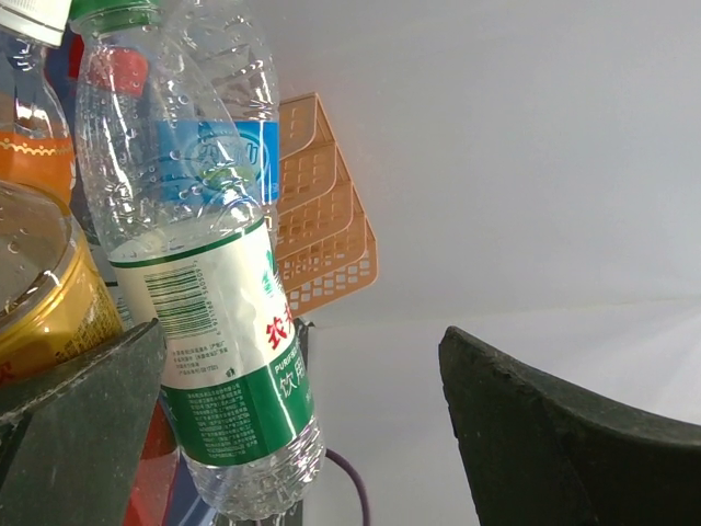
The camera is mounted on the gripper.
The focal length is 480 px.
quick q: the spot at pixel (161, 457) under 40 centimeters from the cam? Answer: Yes
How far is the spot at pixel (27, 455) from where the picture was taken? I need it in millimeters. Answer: Looking through the camera, the spot at pixel (27, 455) is about 71 millimeters away.
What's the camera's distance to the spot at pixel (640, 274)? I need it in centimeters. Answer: Measured from the camera, the spot at pixel (640, 274) is 100.5 centimeters away.
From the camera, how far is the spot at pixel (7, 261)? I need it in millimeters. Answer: The spot at pixel (7, 261) appears at a camera distance of 93 millimeters.
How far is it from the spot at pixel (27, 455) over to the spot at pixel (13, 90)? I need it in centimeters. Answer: Measured point to point, the spot at pixel (27, 455) and the spot at pixel (13, 90) are 11.8 centimeters apart.
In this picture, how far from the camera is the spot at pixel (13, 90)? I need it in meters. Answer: The spot at pixel (13, 90) is at a depth of 0.136 meters.
